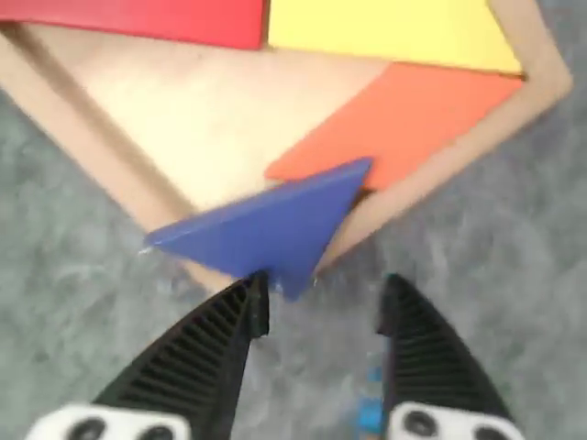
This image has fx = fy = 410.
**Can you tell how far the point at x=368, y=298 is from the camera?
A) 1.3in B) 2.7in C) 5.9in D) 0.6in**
C

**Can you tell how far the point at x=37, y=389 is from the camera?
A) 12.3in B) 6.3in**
B

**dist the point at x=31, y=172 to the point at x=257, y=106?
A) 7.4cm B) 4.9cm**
A

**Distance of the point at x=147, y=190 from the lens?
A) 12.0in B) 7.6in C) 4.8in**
C

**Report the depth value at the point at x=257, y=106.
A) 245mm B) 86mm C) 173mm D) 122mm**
D

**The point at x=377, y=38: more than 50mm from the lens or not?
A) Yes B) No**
A

